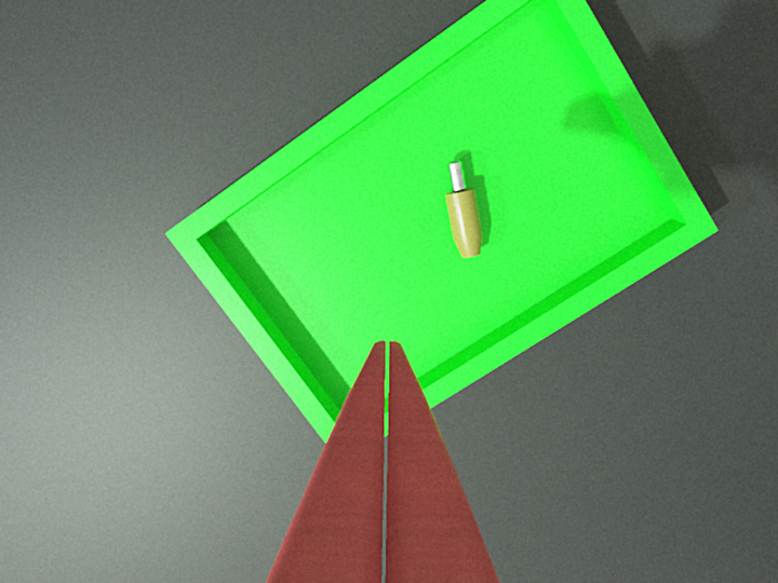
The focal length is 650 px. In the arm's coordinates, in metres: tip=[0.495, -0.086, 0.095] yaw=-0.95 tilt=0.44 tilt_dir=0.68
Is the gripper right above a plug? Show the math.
Plug: at (464, 213)
Going straight down, the gripper lands at: (395, 263)
Gap right in the image ≈ 0.024 m
Gap up in the image ≈ 0.021 m
Image right, in the arm's axes = (cos(yaw), sin(yaw)) = (cos(-0.95), sin(-0.95)) = (0.582, -0.813)
Image up, in the arm's axes = (-sin(yaw), cos(yaw)) = (0.813, 0.582)
Move = gap right × image right + gap up × image up = 0.024 × (0.582, -0.813) + 0.021 × (0.813, 0.582) = (0.031, -0.007) m
New position = tip + move = (0.495, -0.086) + (0.031, -0.007) = (0.526, -0.093) m
Distance to move = √(0.031² + (-0.007)²) = 0.032 m
Lined up (within 0.02 m)? 0.032 ≥ 0.02, so no
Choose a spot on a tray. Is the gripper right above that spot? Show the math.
Tray: at (387, 221)
Going straight down, the gripper lands at: (395, 263)
Gap right in the image ≈ -0.003 m
Gap up in the image ≈ 0.016 m
Image right, in the arm's axes = (cos(yaw), sin(yaw)) = (cos(-0.95), sin(-0.95)) = (0.582, -0.813)
Image up, in the arm's axes = (-sin(yaw), cos(yaw)) = (0.813, 0.582)
Move = gap right × image right + gap up × image up = -0.003 × (0.582, -0.813) + 0.016 × (0.813, 0.582) = (0.011, 0.012) m
New position = tip + move = (0.495, -0.086) + (0.011, 0.012) = (0.506, -0.074) m
Distance to move = √(0.011² + 0.012²) = 0.016 m
Lined up (within 0.02 m)? 0.016 < 0.02, so yes
